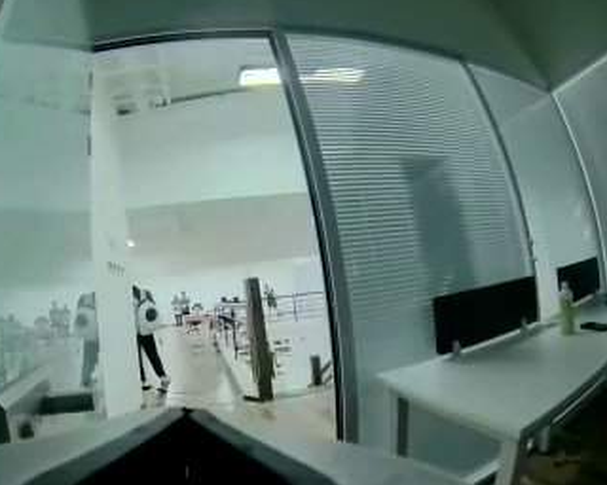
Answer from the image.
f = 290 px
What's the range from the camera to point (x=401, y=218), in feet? 4.1
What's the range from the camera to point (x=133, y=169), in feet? 8.1
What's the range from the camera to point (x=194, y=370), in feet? 9.5
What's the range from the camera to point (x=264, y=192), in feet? 9.7
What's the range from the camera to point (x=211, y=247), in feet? 9.6
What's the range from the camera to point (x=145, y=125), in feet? 8.5
